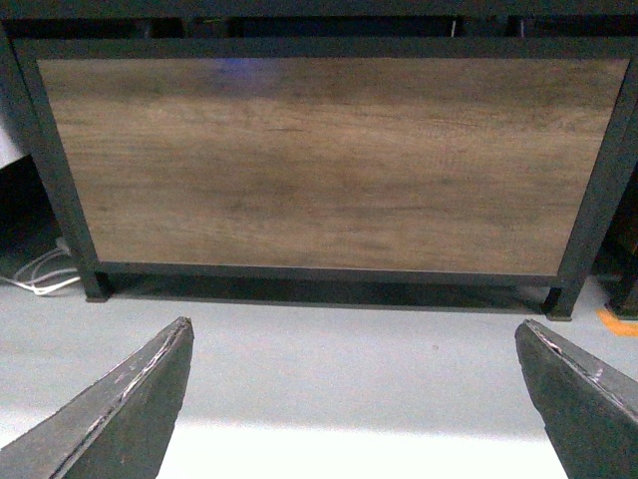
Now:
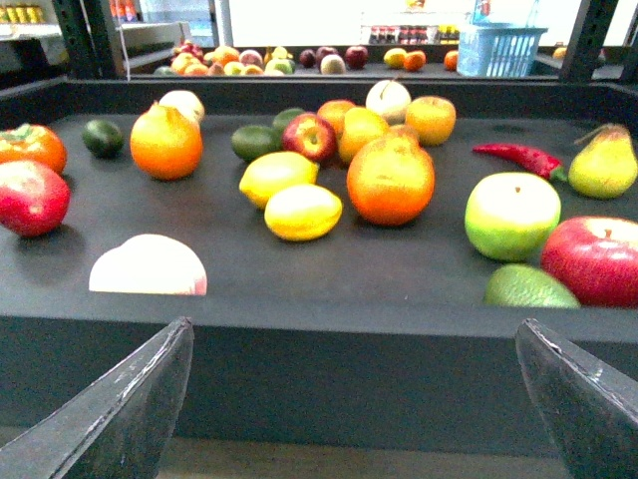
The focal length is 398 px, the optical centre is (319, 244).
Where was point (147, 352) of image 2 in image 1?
on the gripper
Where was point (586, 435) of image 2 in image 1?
on the gripper
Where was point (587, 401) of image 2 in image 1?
on the gripper
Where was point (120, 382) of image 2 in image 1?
on the gripper
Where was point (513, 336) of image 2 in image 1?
moved
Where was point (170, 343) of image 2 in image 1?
on the gripper
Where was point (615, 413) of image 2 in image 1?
on the gripper
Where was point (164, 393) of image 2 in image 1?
on the gripper
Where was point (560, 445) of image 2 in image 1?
on the gripper
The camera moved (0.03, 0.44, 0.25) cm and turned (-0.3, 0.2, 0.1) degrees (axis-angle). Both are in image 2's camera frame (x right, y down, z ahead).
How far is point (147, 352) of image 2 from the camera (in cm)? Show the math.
Same point in image 1: it moves with the camera, so can't triangulate
Depth ≈ 8.2 cm
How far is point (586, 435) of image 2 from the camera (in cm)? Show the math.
Same point in image 1: it moves with the camera, so can't triangulate
Depth ≈ 7.8 cm
